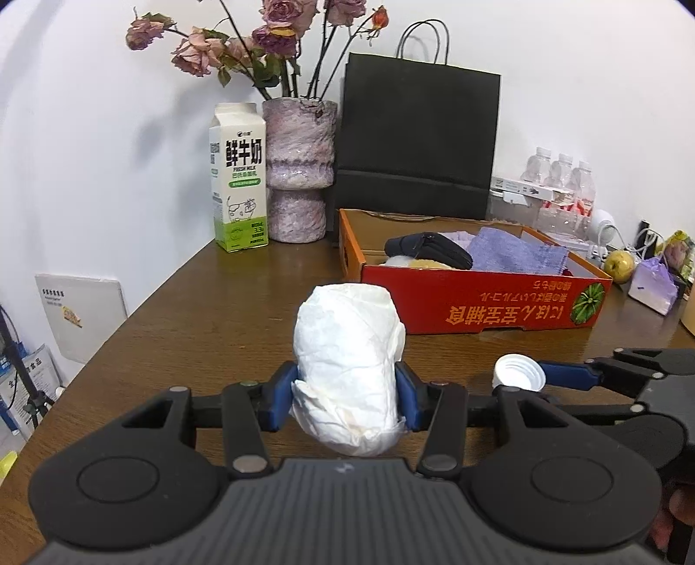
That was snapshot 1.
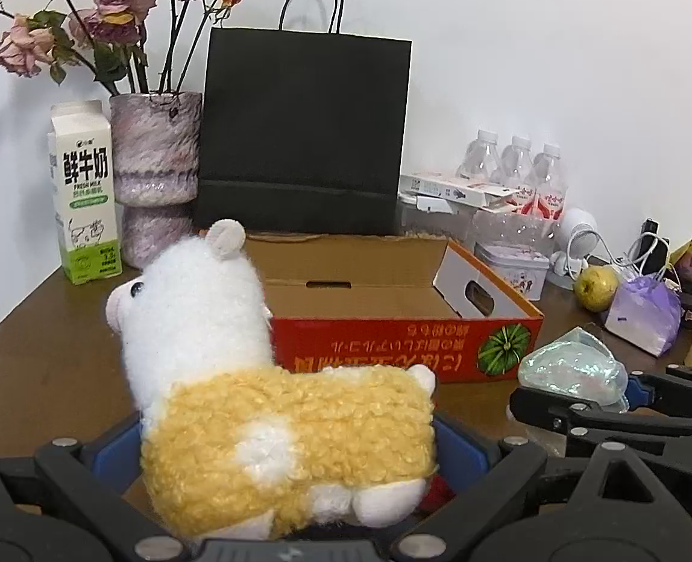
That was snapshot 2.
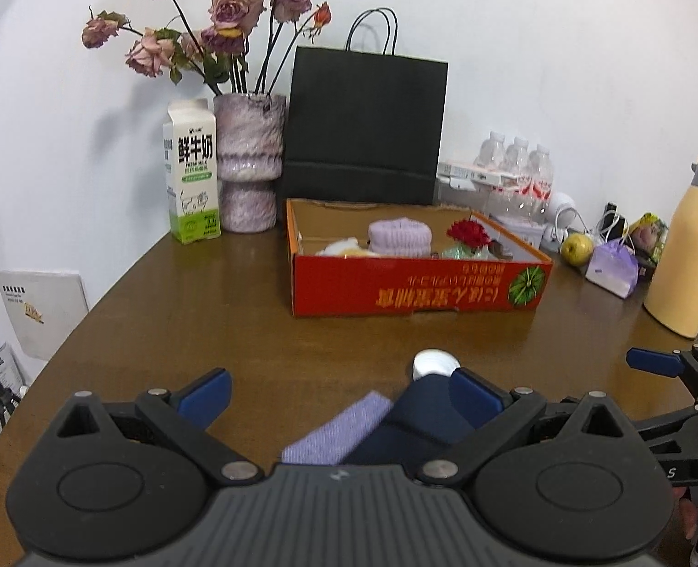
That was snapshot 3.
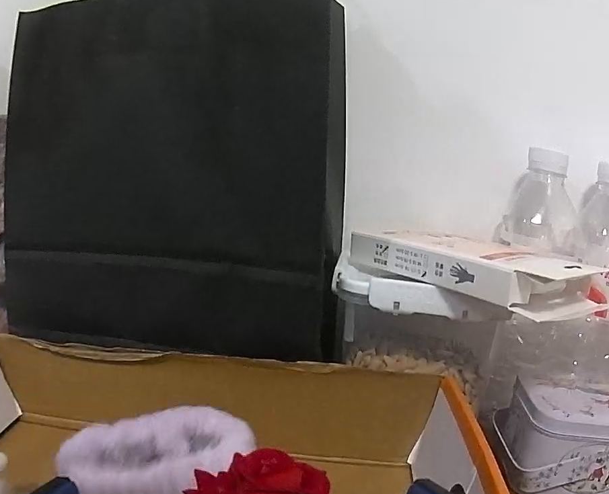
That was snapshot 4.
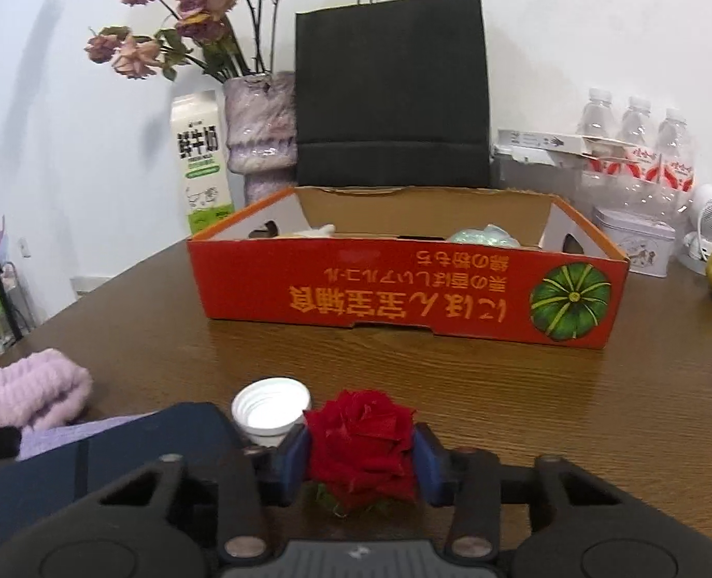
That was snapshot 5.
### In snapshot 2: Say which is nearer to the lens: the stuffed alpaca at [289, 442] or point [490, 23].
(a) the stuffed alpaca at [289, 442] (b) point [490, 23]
a

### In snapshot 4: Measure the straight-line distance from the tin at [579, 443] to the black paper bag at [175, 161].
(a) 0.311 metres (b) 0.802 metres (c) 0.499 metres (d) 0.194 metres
a

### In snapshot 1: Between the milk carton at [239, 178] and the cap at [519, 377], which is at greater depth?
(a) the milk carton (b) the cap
a

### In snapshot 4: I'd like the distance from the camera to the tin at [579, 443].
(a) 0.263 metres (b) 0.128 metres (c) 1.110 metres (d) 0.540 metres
a

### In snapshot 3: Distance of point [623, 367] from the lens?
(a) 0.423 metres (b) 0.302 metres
b

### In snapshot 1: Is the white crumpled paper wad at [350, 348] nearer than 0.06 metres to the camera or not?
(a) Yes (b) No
b

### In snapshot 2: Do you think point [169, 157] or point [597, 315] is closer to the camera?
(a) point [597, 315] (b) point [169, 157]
b

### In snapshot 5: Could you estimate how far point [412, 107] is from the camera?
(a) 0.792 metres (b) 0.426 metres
b

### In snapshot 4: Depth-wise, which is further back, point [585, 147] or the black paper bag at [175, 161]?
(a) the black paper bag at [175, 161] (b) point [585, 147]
b

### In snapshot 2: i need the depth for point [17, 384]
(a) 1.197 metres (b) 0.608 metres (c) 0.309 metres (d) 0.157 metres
c

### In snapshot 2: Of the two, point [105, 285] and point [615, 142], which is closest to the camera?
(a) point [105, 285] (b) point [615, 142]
a

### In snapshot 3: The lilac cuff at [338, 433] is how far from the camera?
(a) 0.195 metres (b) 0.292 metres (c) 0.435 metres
a

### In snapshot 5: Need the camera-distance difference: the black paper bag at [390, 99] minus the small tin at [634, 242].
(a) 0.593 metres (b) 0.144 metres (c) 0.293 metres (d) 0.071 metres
d

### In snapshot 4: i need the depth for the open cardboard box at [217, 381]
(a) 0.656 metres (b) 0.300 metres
b

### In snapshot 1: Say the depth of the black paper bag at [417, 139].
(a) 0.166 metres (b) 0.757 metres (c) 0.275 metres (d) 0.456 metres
d

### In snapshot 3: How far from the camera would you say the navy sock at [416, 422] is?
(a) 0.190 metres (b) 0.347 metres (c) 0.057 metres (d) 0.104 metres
a

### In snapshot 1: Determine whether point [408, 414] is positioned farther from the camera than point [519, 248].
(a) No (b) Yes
a

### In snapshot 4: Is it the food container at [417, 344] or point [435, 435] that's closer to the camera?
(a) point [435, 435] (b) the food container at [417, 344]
a

